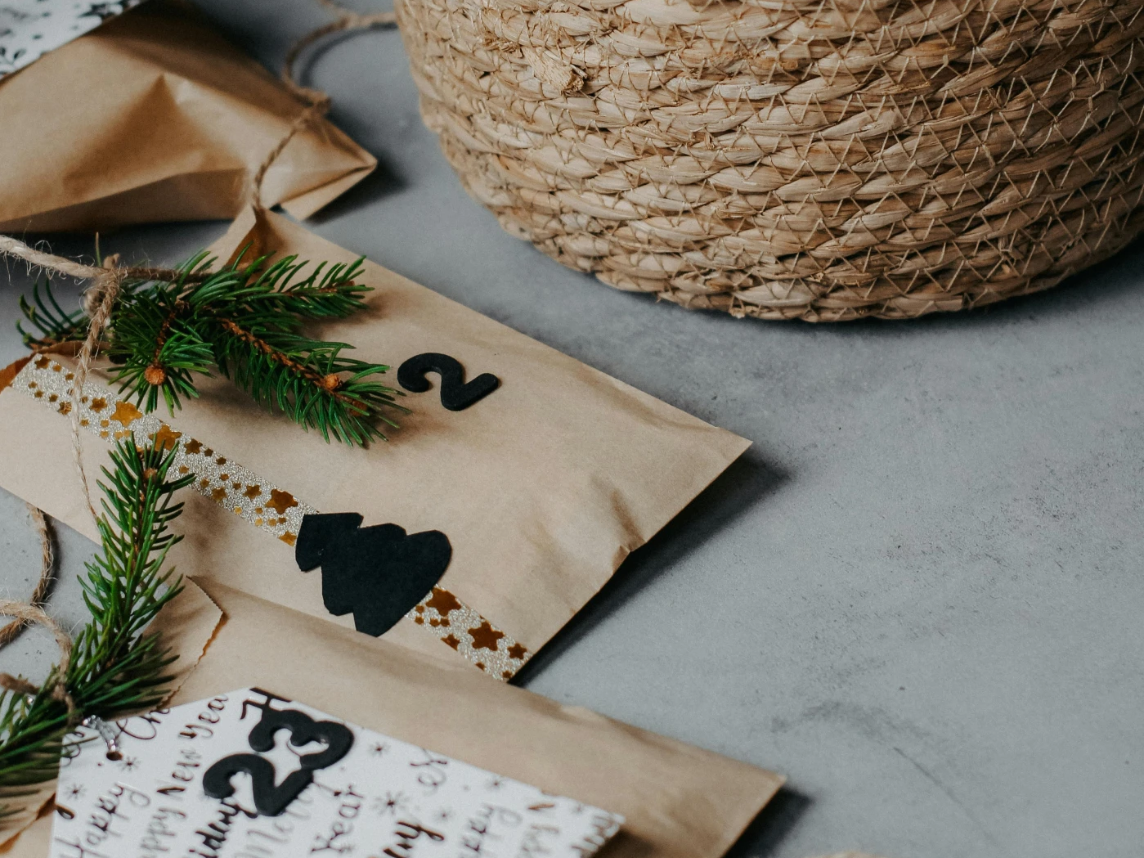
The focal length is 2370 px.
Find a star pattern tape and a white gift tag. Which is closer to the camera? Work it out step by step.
Star pattern tape: at (261, 505), depth ≈ 52.5 cm
White gift tag: at (318, 844), depth ≈ 45.2 cm
Comparison: 45.2 < 52.5
Answer: white gift tag
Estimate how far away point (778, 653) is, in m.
0.496
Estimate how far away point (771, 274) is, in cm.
54.4
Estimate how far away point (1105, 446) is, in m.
0.529
